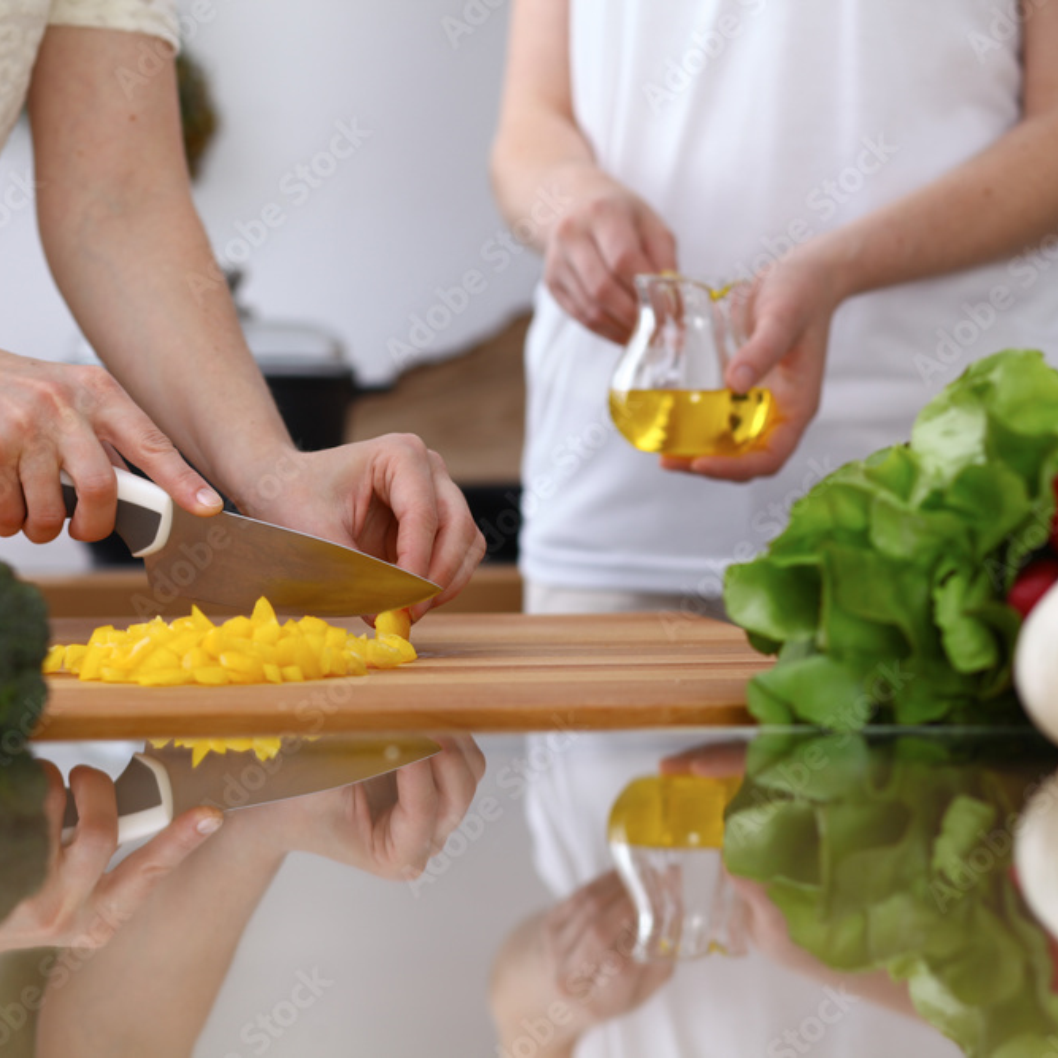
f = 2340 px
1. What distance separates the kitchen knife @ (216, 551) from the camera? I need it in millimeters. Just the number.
1210
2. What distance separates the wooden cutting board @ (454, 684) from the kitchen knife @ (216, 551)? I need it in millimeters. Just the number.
162
